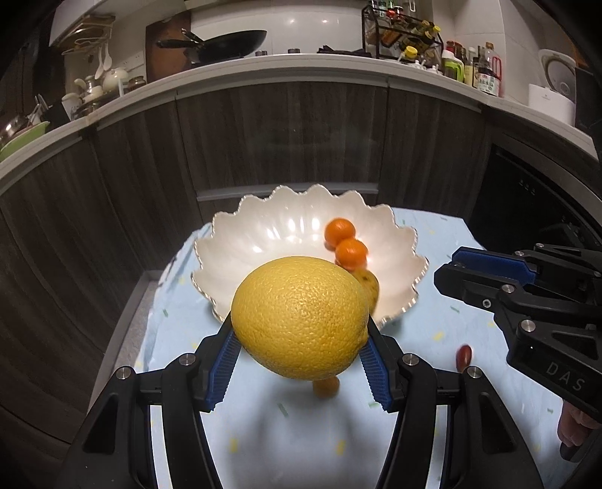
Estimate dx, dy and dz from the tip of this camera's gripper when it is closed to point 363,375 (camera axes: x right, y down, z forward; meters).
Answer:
(0.067, 0.088, 0.077)

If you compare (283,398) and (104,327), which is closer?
(283,398)

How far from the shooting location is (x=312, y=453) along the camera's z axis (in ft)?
0.49

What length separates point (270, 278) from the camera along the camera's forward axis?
8.6 centimetres

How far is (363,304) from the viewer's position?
3.40 inches

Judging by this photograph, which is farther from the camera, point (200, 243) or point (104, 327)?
point (104, 327)

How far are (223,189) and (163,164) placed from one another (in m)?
0.22

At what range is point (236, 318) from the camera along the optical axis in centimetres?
8.8

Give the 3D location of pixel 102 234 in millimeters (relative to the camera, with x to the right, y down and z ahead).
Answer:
(-706, -79, 611)

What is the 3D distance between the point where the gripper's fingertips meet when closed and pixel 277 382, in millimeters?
120

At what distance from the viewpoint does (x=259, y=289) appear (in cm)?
8.5

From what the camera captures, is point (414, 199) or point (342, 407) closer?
point (342, 407)

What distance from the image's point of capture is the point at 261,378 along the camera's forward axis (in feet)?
0.69

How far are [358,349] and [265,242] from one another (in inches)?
11.31

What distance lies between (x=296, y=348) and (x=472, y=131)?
843mm

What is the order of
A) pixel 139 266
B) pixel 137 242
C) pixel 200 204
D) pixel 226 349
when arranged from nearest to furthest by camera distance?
pixel 226 349 < pixel 200 204 < pixel 137 242 < pixel 139 266

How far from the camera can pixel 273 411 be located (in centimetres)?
18.3

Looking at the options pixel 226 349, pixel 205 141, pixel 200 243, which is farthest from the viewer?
pixel 205 141

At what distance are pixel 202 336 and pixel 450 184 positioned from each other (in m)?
0.84

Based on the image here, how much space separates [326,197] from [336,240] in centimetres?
8.9

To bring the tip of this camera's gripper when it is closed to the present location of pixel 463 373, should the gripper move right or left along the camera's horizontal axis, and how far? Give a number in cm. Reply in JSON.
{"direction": "right", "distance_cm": 6.1}

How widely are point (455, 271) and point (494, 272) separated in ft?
0.11

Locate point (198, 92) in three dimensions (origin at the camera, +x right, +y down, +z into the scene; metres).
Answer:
(-0.268, -0.441, 0.464)

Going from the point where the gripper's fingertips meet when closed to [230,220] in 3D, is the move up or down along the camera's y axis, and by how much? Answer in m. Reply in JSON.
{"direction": "up", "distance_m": 0.087}

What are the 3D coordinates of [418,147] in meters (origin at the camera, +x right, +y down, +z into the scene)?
(0.364, -0.331, 0.577)

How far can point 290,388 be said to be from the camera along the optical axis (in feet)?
0.66

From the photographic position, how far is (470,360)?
0.626ft
